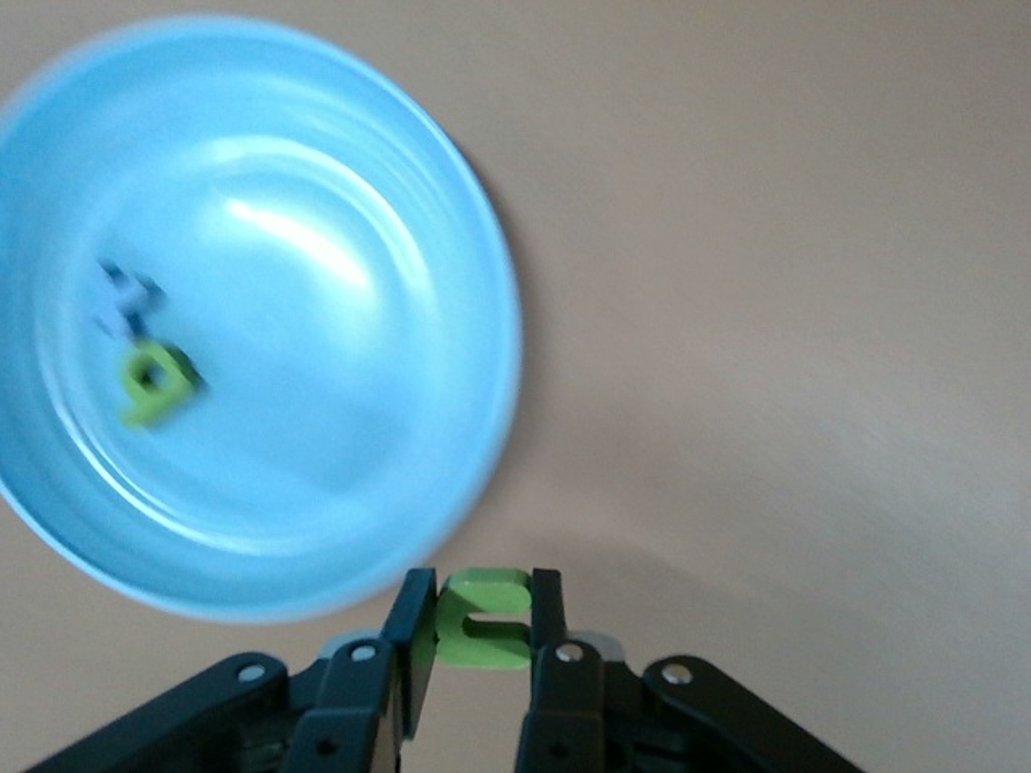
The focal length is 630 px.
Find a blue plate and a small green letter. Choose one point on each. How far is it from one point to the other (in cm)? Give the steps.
Blue plate: at (227, 194), depth ≈ 22.3 cm
Small green letter: at (471, 643), depth ≈ 14.7 cm
Gap across the image ≈ 16.1 cm
Depth gap = 22.3 − 14.7 = 7.6 cm
Distance = √(gap across the image² + depth gap²) = √(16.1² + 7.6²) = 17.8 cm
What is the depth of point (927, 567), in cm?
22.8
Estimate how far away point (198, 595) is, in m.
0.222
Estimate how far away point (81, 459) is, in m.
0.230
